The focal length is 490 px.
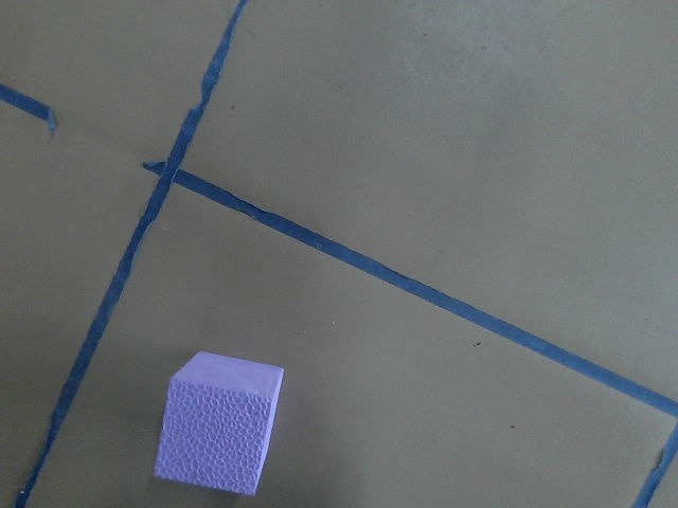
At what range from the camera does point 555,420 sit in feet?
1.131

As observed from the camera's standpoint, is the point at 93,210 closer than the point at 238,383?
No

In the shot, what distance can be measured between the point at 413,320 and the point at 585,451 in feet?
0.507

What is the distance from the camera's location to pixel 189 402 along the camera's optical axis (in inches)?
11.13

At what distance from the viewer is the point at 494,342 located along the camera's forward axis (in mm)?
341

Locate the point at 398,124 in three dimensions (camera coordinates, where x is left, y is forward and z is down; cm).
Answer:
(-4.0, 33.2, -8.7)

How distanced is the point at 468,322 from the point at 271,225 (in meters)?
0.152

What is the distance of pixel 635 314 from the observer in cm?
34.0

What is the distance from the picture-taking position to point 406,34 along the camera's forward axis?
0.328 metres

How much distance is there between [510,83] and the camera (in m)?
0.330

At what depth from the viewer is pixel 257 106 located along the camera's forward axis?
33.1cm

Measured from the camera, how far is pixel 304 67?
1.080ft

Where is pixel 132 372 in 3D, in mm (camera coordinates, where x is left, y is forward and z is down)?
(146, 344, 84)

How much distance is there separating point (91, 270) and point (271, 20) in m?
0.210

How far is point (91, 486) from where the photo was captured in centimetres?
34.9

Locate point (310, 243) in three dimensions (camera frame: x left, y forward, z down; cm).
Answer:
(2.0, 33.7, -0.6)

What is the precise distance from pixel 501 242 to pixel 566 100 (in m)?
0.105

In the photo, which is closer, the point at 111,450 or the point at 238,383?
the point at 238,383

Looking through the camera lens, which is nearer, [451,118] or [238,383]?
[238,383]

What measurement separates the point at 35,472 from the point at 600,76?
481 mm

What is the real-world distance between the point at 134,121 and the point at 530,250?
0.284 m
